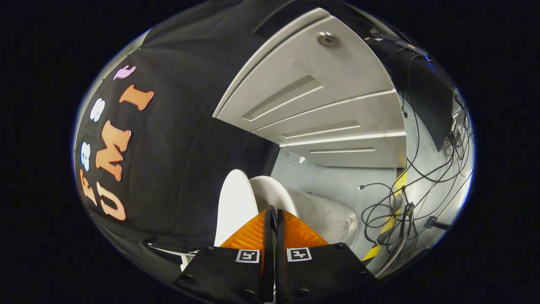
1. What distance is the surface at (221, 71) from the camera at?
Around 63.4cm
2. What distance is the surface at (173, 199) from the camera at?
Around 59.9cm
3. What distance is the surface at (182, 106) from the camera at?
Around 56.6cm
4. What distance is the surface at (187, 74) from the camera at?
Around 52.9cm
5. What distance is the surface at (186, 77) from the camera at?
Around 53.4cm
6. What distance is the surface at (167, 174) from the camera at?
Around 57.4cm
